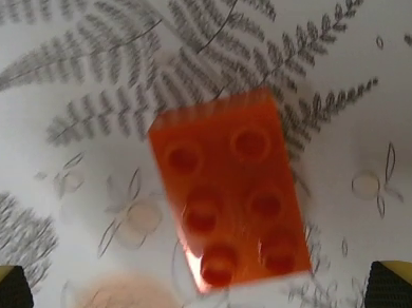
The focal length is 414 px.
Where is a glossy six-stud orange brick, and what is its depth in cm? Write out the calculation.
Pixel: (228, 190)
Opposite edges: (172, 208), (292, 178)
Span in the image = √((292 - 172)² + (208 - 178)²) = 124 px
Real span ≈ 3.1 cm
Distance from the camera = focal length × real span / span in the image = 414 × 3.1 / 124 = 10.4 cm
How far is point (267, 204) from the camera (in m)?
0.100
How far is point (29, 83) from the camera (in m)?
0.118
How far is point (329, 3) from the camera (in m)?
0.107
